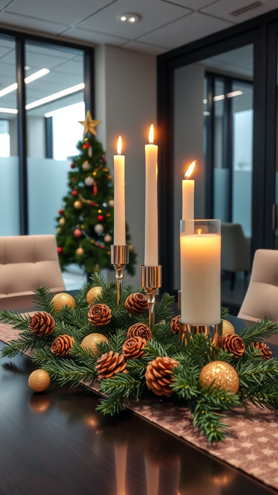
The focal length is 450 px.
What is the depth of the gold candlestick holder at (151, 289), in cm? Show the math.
Edge pixels: (151, 266), (151, 330)
True size ≈ 9.8 cm
Size in pixels = 330 − 266 = 64 px
Depth = focal length × true size / size in pixels = 450 × 9.8 / 64 = 68.9 cm
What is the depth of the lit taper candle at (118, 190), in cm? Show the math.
Edge pixels: (120, 136), (119, 245)
True size ≈ 20.7 cm
Size in pixels = √((120 − 119)² + (245 − 136)²) = 109 px
Depth = focal length × true size / size in pixels = 450 × 20.7 / 109 = 85.5 cm
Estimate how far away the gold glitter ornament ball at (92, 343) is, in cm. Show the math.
Edge pixels: (81, 341), (101, 353)
True size ≈ 3.8 cm
Size in pixels = √((101 − 81)² + (353 − 341)²) = 23 px
Depth = focal length × true size / size in pixels = 450 × 3.8 / 23 = 74.3 cm
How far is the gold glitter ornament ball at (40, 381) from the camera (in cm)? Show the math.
Edge pixels: (39, 369), (39, 391)
True size ≈ 3.6 cm
Size in pixels = 391 − 369 = 22 px
Depth = focal length × true size / size in pixels = 450 × 3.6 / 22 = 73.6 cm
